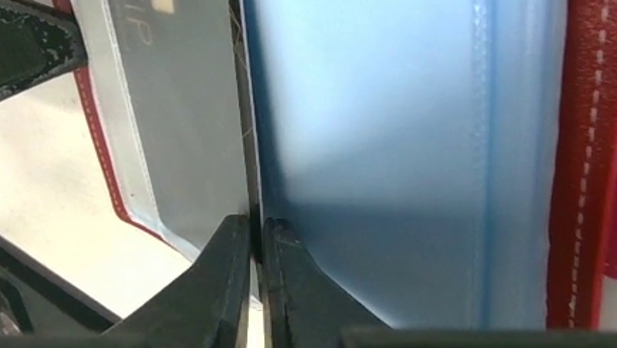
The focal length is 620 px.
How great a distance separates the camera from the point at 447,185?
112mm

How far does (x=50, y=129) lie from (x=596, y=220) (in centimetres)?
20.5

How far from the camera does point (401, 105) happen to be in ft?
0.362

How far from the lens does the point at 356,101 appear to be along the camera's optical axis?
0.116m

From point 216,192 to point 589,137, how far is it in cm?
9.1

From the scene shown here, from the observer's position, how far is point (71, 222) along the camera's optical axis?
0.901 ft

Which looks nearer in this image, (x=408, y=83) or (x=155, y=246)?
(x=408, y=83)

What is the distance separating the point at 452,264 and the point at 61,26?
12.5 centimetres

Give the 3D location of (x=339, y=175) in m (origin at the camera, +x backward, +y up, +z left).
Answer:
(-0.128, 0.000, -0.006)

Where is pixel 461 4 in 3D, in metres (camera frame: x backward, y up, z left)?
(-0.094, 0.026, -0.023)

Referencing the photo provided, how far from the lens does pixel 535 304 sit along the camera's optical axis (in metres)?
0.116

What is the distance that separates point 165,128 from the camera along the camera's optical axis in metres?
0.164

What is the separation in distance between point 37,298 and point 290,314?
31.4 centimetres

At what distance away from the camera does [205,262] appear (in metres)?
0.109

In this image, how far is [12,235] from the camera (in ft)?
1.162

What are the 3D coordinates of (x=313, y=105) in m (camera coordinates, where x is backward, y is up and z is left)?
(-0.124, 0.014, -0.001)

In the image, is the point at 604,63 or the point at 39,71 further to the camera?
the point at 39,71

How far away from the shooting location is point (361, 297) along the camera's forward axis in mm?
141

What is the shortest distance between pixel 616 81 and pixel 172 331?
71 millimetres

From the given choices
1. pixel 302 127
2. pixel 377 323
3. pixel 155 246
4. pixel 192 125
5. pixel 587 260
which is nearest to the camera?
pixel 377 323

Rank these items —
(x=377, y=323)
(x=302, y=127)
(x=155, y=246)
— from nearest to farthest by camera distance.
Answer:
(x=377, y=323) → (x=302, y=127) → (x=155, y=246)

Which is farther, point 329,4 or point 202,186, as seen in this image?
point 202,186

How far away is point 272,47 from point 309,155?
24 millimetres
